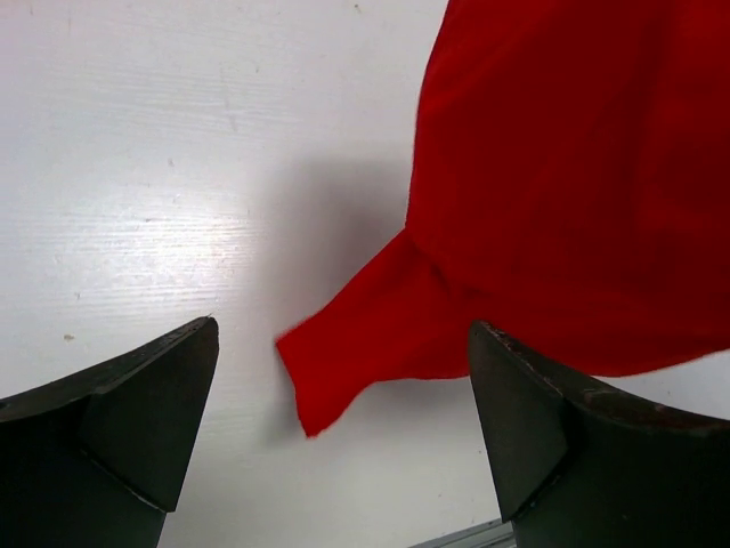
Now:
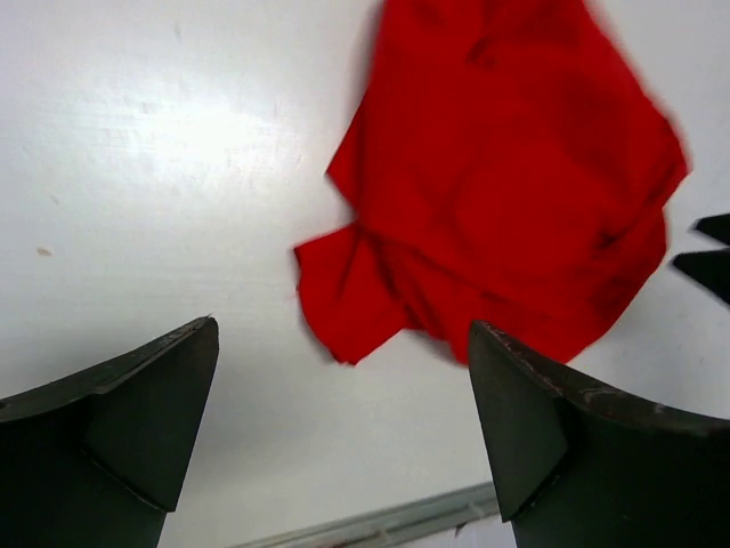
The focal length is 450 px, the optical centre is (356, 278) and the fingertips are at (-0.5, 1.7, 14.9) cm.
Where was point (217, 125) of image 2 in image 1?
[203, 228]
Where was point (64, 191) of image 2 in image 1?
[85, 288]
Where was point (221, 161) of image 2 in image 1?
[208, 254]
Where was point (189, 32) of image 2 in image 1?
[180, 163]
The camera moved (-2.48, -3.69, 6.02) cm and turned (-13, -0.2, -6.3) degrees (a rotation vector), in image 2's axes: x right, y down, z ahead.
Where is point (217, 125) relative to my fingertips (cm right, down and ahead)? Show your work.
Match in image 1: (203, 228)
Lens distortion: small
Corrected for the turn = (203, 228) rotated by (13, 0.2, 6.3) degrees = (209, 103)
Shift in y = 103 - 125 = -22 px
Pixels from centre = 103 - 278 = -175 px
Depth = (focal length * move down - pixels from centre * move ahead) / shift = (450 * (-3.69) - (-175) * 6.02) / (-22) = (-1660.5 - (-1053.5)) / (-22) = -607 / (-22) = 27.6 cm
Right of the camera = (x - centre x) * depth / focal length = (217 - 356) * 27.6 / 450 = -8.5 cm
Down from the camera = (y - centre y) * depth / focal length = (125 - 278) * 27.6 / 450 = -9.4 cm
Offset = (right, down, depth) - fingertips = (-8.5, -9.4, 27.6) - (-0.5, 1.7, 14.9) = (-8.0, -11.1, 12.7) cm
Would closing now pinch that exact spot? no
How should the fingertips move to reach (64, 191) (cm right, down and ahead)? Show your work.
Match in image 1: (85, 288)
Lens distortion: small
Corrected for the turn = (85, 288) rotated by (13, 0.2, 6.3) degrees = (86, 154)
Shift in y = 154 - 191 = -37 px
Pixels from centre = 154 - 278 = -124 px
Depth = (focal length * move down - pixels from centre * move ahead) / shift = (450 * (-3.69) - (-124) * 6.02) / (-37) = (-1660.5 - (-746.48)) / (-37) = -914.02 / (-37) = 24.7 cm
Right of the camera ≈ -16.3 cm
Down from the camera ≈ -4.9 cm
Offset = (right, down, depth) - fingertips = (-16.3, -4.9, 24.7) - (-0.5, 1.7, 14.9) = (-15.8, -6.6, 9.8) cm
Would closing now pinch that exact spot? no
